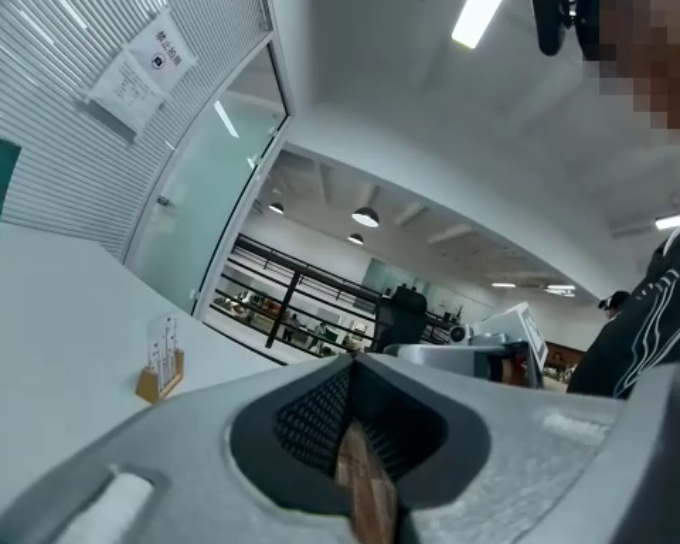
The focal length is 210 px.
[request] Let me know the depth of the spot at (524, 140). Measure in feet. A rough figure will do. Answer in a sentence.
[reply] The camera is 6 ft from the spot at (524, 140).
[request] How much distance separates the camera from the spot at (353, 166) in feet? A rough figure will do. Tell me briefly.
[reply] Close to 7 ft.
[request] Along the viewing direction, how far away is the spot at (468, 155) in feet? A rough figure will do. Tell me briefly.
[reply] Somewhere near 7 ft.
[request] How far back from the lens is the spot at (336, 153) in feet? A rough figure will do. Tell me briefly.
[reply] 7 ft.
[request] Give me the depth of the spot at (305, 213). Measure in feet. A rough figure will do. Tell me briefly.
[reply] About 15 ft.
